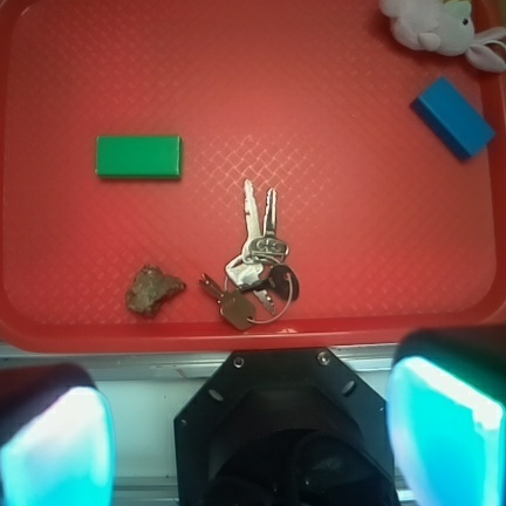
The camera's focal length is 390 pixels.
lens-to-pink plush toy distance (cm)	27
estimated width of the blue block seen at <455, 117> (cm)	4
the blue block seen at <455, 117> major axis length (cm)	6
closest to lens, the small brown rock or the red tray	small brown rock
